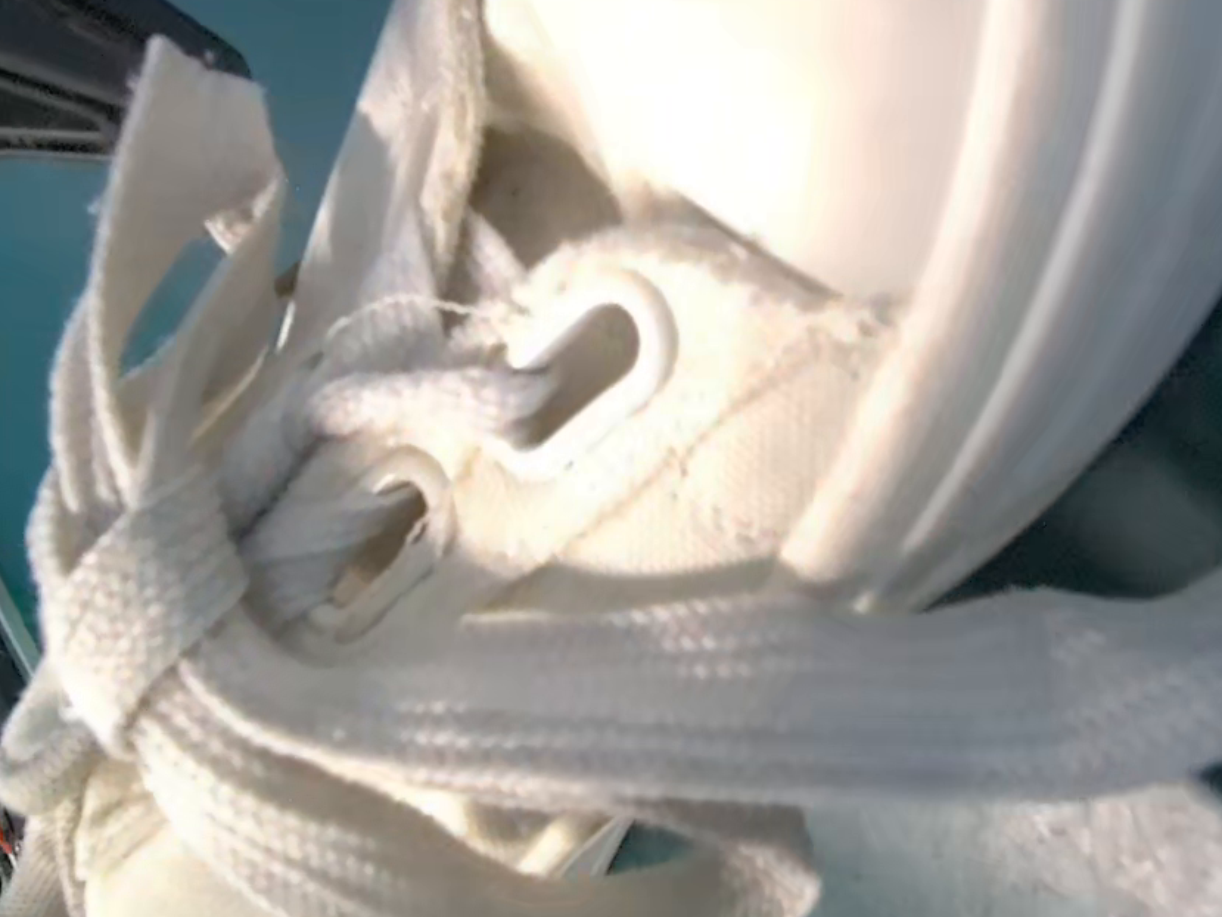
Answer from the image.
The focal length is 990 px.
Input: If the wrist camera were rolled a full turn about its viewing axis before the shot, which side of the knot at <148, 591> would the shoe at <846, 70> appear on, left or right?
Output: Right
Input: Between the shoe at <846, 70> and the knot at <148, 591>, which would min() with key set to pixel x return, the knot at <148, 591> or the shoe at <846, 70>?
Output: The knot
